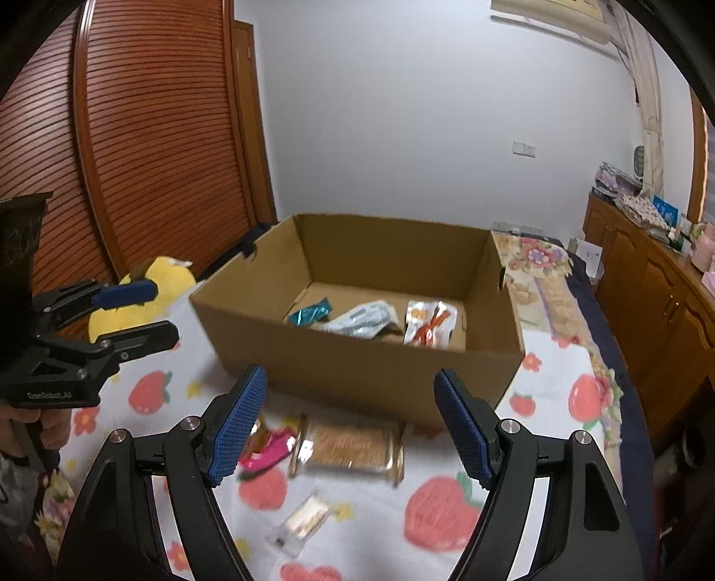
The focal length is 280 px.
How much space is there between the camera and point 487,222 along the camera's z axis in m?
1.827

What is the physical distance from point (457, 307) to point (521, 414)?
19.4 centimetres

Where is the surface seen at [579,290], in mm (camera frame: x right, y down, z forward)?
(913, -23, 812)

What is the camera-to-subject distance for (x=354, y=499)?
0.193m

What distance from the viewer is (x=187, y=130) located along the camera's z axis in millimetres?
738

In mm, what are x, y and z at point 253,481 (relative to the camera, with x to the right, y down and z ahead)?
(-92, 176, 207)

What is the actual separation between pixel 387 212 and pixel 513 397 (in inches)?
76.73

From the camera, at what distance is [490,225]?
1828 mm

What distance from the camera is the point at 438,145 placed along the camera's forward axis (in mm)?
1627

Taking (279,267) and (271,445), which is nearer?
(271,445)

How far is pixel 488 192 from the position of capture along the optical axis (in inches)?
66.58

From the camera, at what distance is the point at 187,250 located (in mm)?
879

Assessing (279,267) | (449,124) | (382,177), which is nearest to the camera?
(279,267)

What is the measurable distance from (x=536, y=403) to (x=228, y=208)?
3.960ft

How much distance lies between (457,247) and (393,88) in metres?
1.742

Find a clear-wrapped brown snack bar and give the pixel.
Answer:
[348, 449]

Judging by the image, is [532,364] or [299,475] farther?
[532,364]

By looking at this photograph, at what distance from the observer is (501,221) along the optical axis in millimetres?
1778
